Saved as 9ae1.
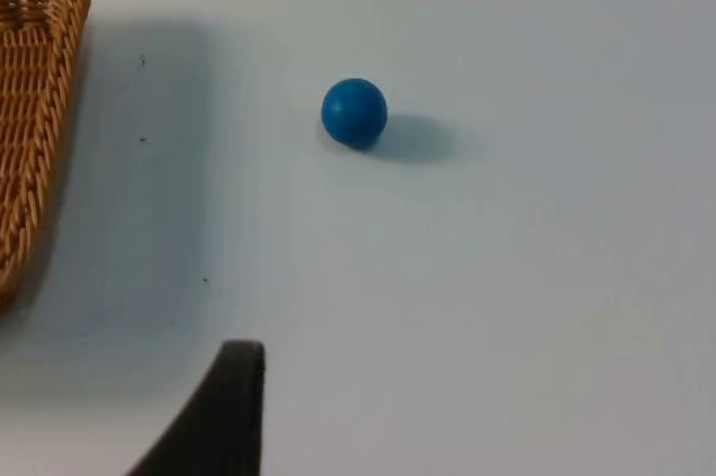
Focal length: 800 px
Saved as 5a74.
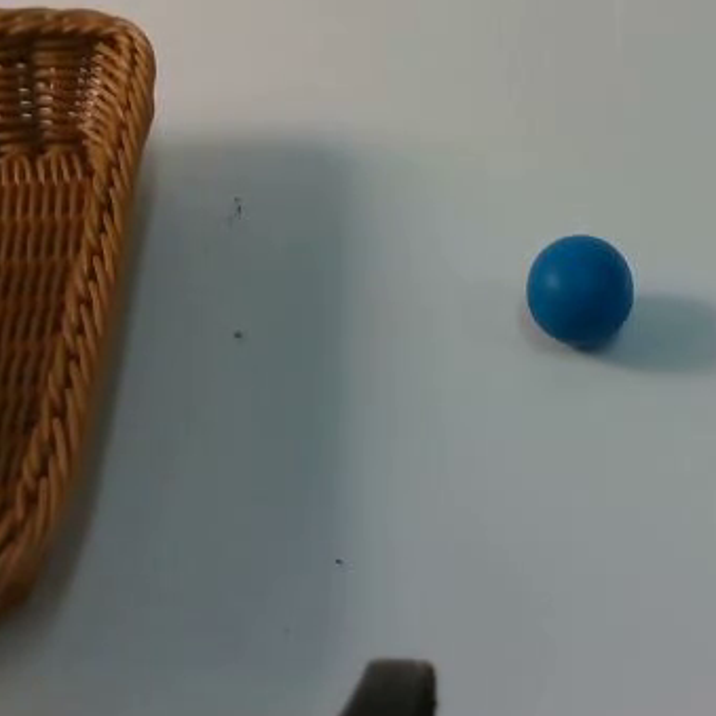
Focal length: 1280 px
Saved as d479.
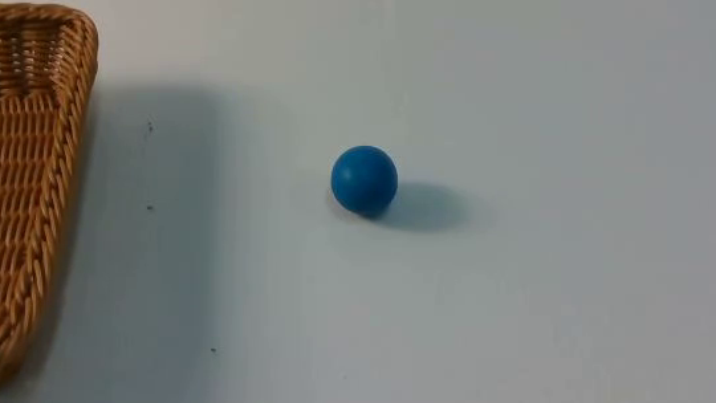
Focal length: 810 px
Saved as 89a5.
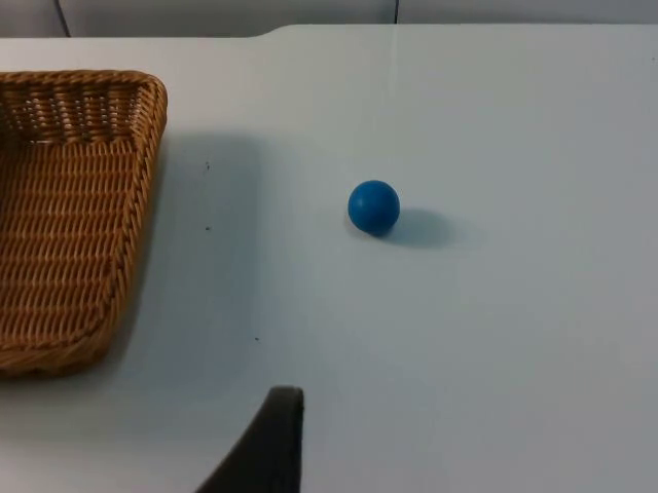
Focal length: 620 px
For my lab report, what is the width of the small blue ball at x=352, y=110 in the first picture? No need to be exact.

about 44 mm

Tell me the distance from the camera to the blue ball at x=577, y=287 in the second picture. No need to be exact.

about 491 mm

